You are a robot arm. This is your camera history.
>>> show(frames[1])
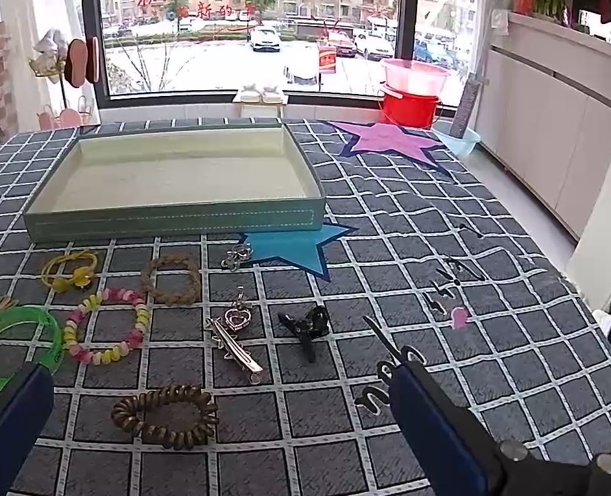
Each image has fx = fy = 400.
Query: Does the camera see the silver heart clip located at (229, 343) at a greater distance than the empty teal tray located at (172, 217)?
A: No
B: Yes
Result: A: No
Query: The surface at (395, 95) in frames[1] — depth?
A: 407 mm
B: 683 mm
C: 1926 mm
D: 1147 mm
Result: C: 1926 mm
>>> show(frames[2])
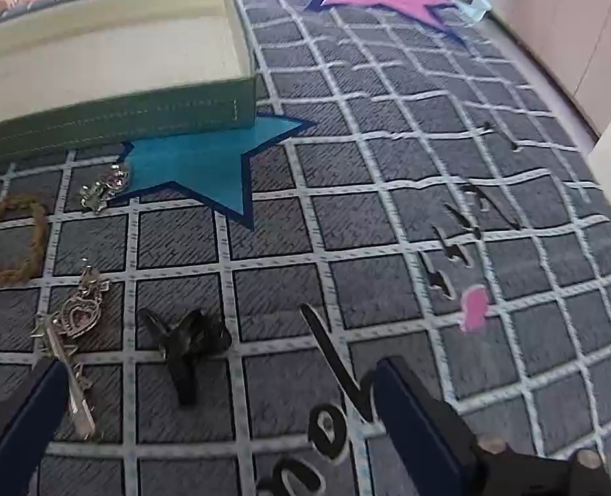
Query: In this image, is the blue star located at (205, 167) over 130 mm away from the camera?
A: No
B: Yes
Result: B: Yes
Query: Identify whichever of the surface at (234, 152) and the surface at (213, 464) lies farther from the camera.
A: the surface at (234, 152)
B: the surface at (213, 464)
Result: A: the surface at (234, 152)
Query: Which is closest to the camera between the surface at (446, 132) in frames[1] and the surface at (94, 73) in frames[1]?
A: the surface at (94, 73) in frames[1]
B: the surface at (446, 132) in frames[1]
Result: A: the surface at (94, 73) in frames[1]
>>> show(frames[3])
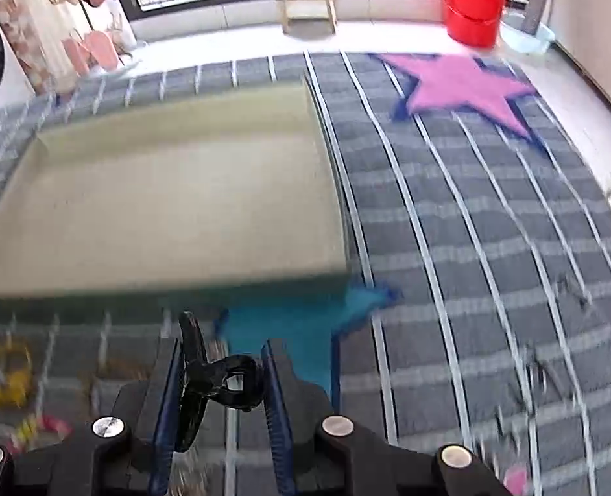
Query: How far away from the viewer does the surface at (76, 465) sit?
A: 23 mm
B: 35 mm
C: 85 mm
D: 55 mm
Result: D: 55 mm
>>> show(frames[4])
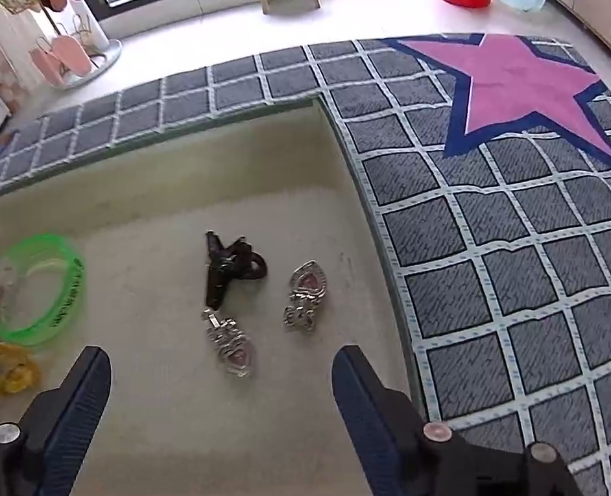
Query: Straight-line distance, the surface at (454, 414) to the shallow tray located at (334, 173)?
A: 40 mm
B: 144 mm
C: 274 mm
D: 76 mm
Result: B: 144 mm
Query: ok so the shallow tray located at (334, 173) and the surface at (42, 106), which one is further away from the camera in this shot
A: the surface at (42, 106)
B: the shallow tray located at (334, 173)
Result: A: the surface at (42, 106)
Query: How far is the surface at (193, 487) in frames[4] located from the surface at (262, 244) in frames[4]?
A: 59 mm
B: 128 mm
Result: B: 128 mm
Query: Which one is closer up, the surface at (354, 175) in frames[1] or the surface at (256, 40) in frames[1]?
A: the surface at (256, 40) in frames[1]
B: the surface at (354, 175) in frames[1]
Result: B: the surface at (354, 175) in frames[1]
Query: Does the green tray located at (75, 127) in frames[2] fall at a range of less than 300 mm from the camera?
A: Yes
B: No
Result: A: Yes
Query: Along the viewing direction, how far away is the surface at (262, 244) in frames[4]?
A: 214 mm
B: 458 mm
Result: A: 214 mm
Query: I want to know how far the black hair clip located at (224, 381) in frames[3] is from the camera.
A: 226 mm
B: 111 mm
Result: B: 111 mm
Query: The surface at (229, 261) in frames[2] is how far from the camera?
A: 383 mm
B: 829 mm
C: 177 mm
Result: C: 177 mm
